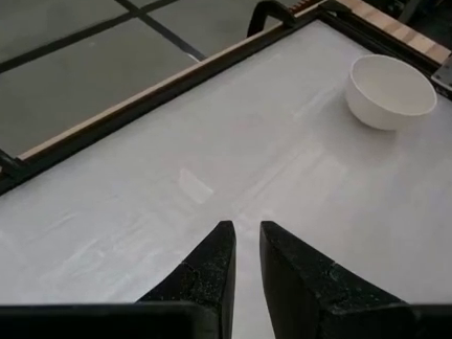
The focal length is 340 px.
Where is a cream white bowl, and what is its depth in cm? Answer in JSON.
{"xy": [390, 90], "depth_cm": 64.2}
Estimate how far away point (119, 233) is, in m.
0.42
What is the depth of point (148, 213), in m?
0.45
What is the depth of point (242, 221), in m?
0.47
